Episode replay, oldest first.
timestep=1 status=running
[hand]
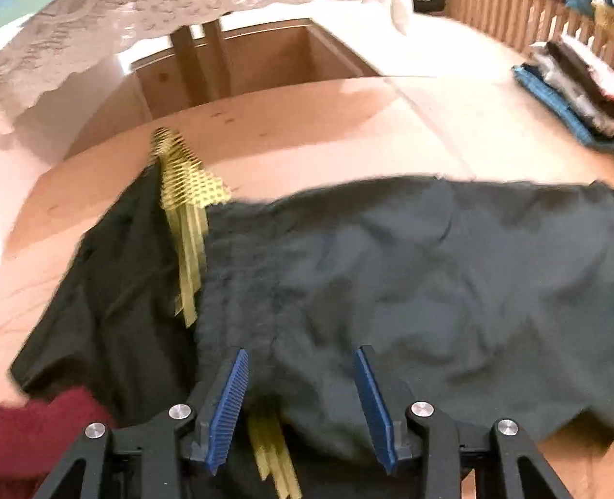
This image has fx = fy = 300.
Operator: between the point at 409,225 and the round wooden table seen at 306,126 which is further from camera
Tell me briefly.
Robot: The round wooden table seen at 306,126, it's more distant.
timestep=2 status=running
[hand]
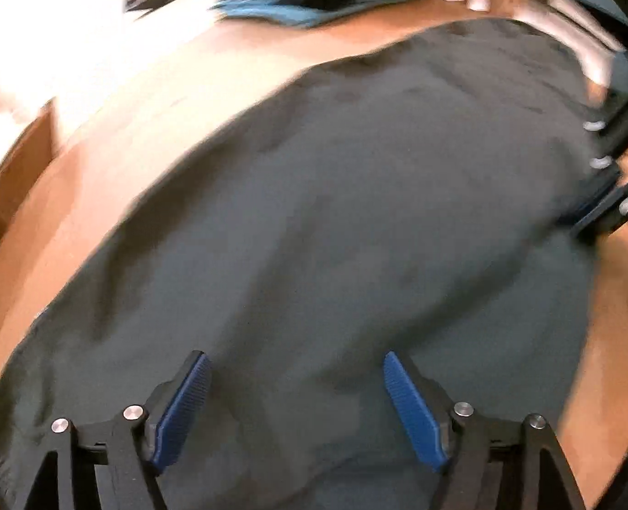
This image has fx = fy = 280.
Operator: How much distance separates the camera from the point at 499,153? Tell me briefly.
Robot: About 13.8cm.
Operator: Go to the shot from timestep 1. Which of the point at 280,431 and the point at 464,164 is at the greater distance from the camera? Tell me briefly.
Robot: The point at 464,164 lies farther out.
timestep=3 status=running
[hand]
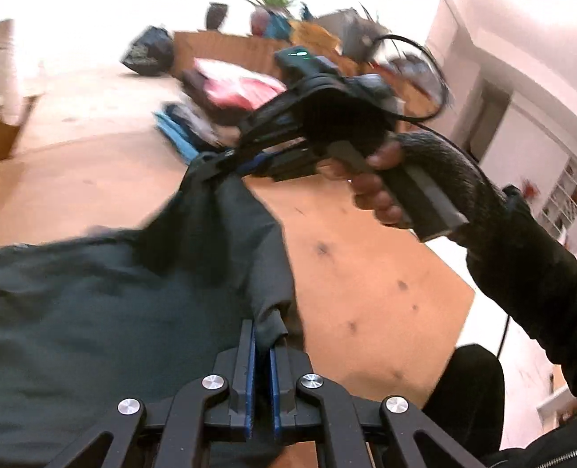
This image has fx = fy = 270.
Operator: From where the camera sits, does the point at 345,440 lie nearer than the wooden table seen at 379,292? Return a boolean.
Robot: True
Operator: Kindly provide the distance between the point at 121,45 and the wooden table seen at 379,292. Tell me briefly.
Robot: Just about 184.0cm.
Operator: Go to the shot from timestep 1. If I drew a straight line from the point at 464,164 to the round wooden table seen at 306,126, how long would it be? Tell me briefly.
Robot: approx 21.8cm
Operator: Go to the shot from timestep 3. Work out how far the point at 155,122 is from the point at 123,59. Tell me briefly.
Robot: Looks like 80.6cm.
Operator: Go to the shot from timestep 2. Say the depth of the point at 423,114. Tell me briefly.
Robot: I'd say 15.2cm.
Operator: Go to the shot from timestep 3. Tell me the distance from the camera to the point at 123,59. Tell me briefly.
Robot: The camera is 95.8cm from the point at 123,59.
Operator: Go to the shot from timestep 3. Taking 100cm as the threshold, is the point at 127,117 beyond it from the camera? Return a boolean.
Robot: False
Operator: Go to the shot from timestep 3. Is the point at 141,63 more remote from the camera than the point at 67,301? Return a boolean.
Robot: True
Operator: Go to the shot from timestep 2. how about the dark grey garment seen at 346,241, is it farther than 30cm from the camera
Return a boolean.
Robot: False
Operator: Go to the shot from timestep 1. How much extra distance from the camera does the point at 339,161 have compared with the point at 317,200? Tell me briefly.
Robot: 9.1cm behind.
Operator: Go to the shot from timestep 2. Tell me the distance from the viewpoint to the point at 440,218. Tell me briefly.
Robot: 12.6cm or so.
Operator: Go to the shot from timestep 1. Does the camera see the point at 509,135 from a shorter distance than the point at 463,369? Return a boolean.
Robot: False
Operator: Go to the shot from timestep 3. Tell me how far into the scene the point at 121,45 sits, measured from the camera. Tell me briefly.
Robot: Estimated at 112.6cm.
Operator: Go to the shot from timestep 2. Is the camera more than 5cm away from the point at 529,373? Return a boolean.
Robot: True
